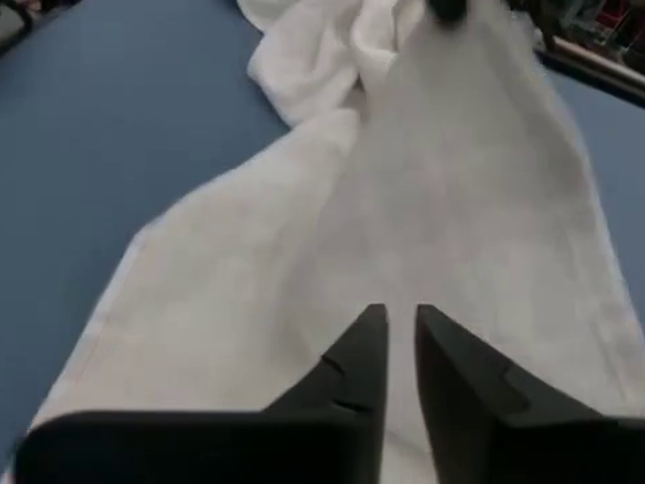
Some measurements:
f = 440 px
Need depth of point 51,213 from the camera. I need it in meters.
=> Its depth is about 0.219 m.
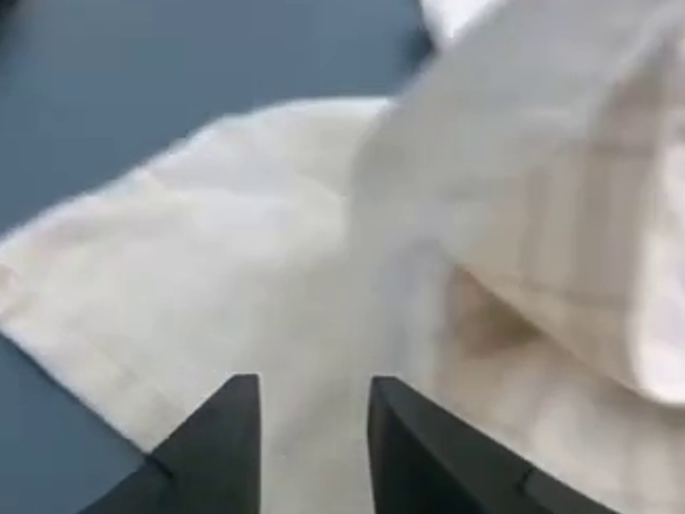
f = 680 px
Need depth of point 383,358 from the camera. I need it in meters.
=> Its depth is about 0.203 m.
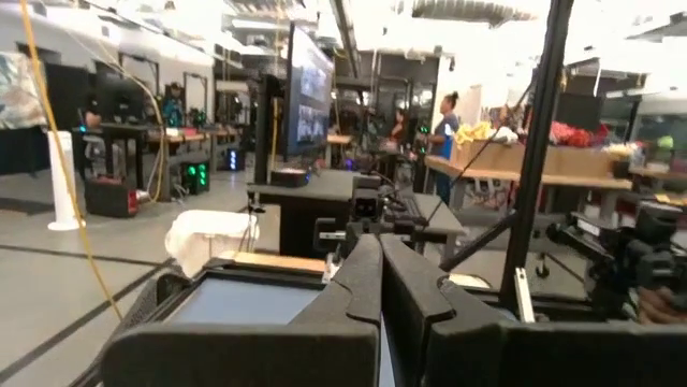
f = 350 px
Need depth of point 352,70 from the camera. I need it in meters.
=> Its depth is about 5.715 m.
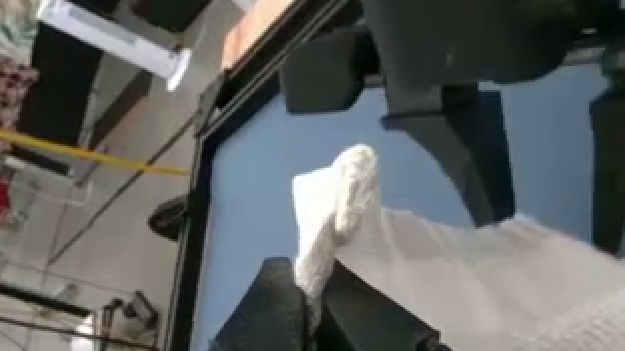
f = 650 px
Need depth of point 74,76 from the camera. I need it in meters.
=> Its depth is about 4.655 m.
